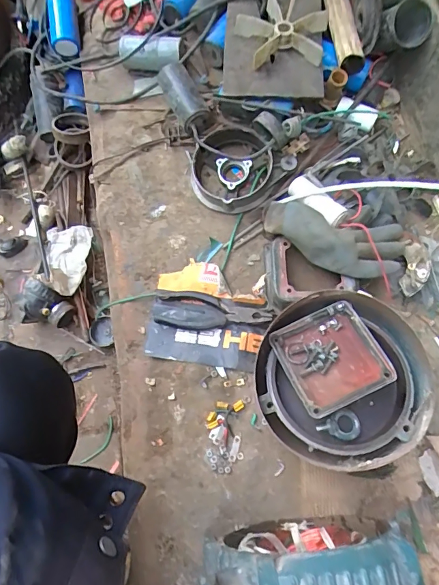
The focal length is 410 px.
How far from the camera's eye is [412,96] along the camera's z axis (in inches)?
25.41

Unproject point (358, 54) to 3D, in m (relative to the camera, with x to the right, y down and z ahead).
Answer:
(0.204, -0.349, 0.604)

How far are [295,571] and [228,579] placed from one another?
6.2 cm

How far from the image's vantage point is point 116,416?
702mm

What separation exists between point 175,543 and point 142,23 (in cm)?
83.9

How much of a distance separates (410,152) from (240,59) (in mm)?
301

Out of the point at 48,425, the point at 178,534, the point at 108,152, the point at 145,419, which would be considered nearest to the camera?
the point at 48,425

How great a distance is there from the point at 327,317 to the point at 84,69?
0.647 meters

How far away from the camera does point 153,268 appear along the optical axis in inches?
24.76

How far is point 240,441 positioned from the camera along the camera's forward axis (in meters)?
0.528

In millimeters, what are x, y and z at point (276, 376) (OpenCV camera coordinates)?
(68, 101, 492)

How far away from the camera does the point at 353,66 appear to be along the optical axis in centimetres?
61.8

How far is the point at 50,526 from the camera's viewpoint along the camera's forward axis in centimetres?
23.8

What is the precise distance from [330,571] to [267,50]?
0.636 metres

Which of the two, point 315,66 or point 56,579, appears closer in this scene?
point 56,579

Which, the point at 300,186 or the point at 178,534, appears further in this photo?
the point at 300,186

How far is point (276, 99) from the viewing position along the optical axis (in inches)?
23.83

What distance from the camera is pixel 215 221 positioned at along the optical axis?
62.9 cm

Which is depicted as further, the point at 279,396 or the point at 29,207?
the point at 29,207

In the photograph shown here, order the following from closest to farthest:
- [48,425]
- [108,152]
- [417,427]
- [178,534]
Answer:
1. [48,425]
2. [417,427]
3. [178,534]
4. [108,152]

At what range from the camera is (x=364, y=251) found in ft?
1.762

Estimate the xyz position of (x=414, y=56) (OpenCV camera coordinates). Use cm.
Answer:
(29.9, -36.2, 63.2)

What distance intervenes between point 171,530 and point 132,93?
67.2 cm
